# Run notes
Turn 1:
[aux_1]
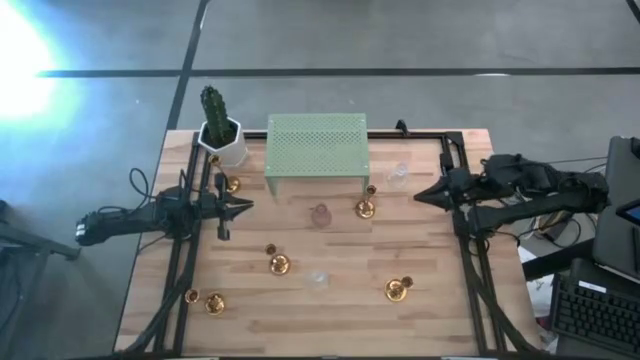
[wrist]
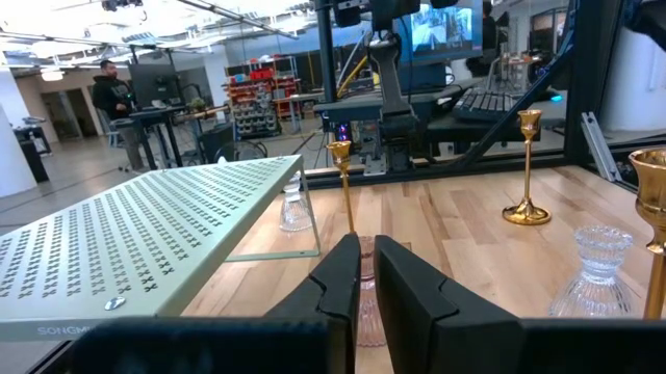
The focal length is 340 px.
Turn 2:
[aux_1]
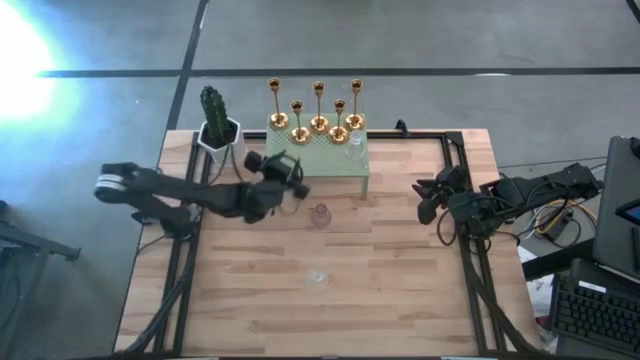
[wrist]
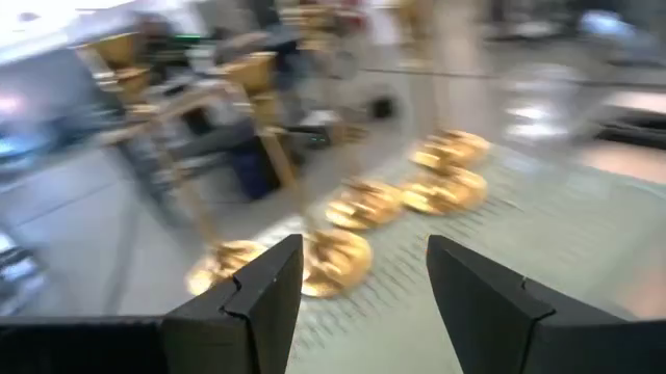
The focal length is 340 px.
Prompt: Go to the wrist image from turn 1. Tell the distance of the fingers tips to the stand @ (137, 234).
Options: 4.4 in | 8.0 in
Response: 8.0 in

